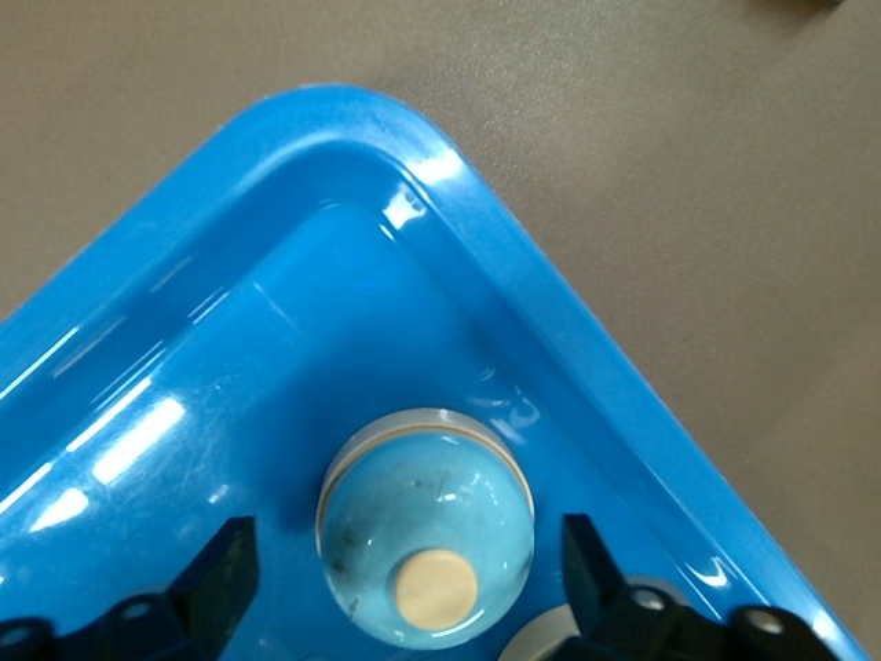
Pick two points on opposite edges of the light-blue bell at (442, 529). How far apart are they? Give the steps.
Real span ≈ 5.8 cm
Opposite edges: (315, 529), (533, 529)
Span in pixels = 533 - 315 = 218 px
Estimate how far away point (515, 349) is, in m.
0.148
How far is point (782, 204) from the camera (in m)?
0.167
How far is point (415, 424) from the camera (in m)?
0.148
